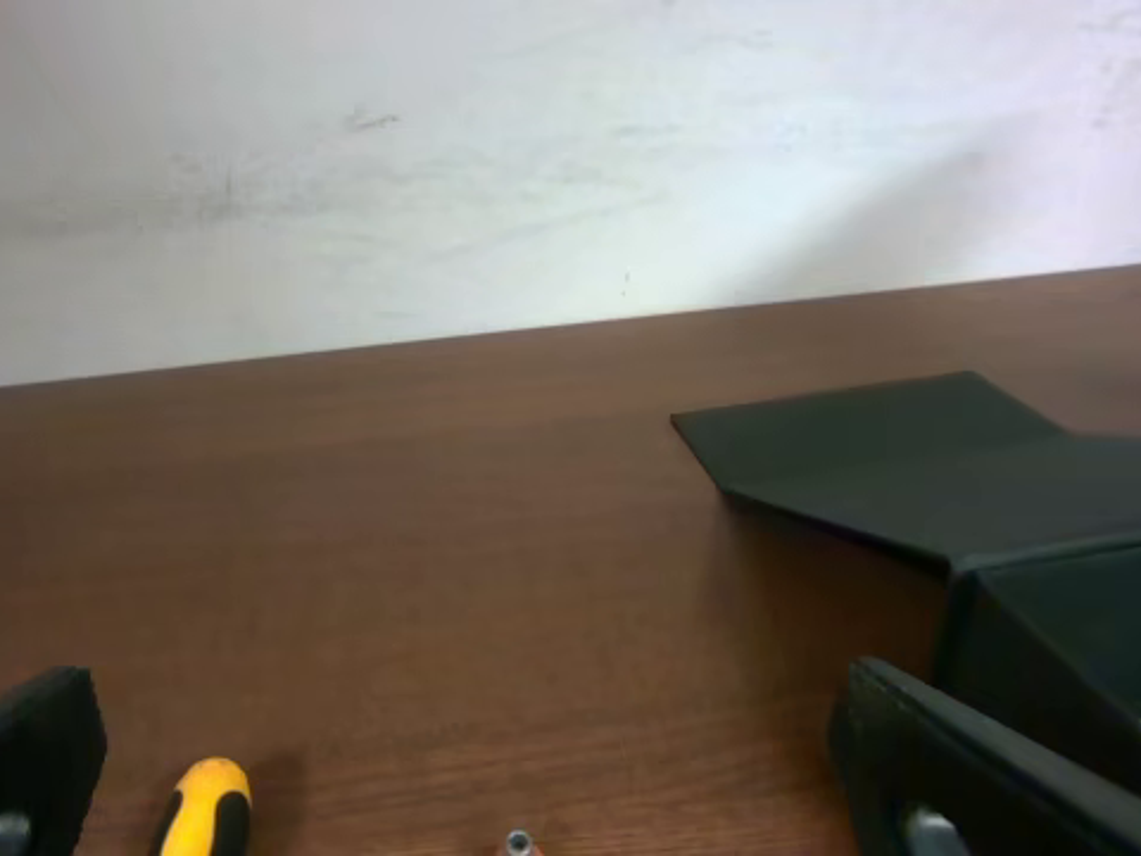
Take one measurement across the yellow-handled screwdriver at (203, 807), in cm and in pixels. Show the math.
Actual span ≈ 2.5 cm
Edge pixels: (169, 807), (250, 807)
Apparent span = 250 - 169 = 81 px
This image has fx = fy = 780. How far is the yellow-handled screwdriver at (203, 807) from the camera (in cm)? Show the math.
Distance = focal length · actual span / apparent span = 780 · 2.5 / 81 = 24.1 cm
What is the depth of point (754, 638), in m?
0.33
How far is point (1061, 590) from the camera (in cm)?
24.9
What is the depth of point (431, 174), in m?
0.58
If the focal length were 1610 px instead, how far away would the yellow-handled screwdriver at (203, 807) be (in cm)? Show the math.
Distance = focal length · actual span / apparent span = 1610 · 2.5 / 81 = 49.7 cm
